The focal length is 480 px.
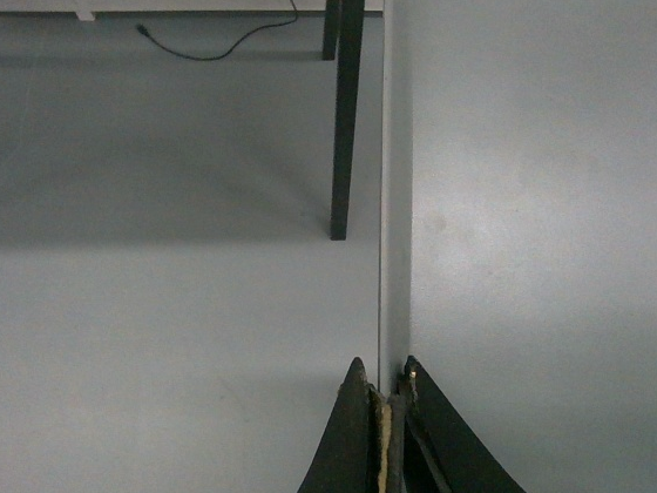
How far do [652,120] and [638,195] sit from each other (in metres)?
0.022

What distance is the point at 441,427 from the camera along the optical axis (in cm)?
7.3

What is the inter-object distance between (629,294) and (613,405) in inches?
1.04

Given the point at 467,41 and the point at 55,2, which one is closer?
the point at 467,41

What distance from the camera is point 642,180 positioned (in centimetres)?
11.8

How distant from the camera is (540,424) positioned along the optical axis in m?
0.102

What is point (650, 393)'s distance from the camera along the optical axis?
4.11 inches

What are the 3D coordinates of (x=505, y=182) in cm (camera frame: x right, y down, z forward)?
(4.3, -1.6, 11.6)

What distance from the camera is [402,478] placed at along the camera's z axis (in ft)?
0.258

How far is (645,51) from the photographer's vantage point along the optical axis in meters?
0.129

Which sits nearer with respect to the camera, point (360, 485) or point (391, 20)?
point (360, 485)

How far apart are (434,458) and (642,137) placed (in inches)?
4.04

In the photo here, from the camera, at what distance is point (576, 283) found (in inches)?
4.36

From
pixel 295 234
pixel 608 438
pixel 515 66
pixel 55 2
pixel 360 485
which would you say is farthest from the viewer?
pixel 55 2

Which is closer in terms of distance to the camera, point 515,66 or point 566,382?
point 566,382

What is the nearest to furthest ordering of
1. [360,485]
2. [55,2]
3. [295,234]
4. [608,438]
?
1. [360,485]
2. [608,438]
3. [295,234]
4. [55,2]

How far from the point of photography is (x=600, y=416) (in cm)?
10.3

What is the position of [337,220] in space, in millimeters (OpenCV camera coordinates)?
(17, -56, 1012)

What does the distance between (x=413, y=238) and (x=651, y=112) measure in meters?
0.073

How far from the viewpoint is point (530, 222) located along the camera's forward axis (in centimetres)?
11.4

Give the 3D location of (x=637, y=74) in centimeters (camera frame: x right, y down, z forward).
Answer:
(8.2, -4.6, 12.7)

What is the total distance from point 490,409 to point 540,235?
43 mm

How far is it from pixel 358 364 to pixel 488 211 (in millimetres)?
52
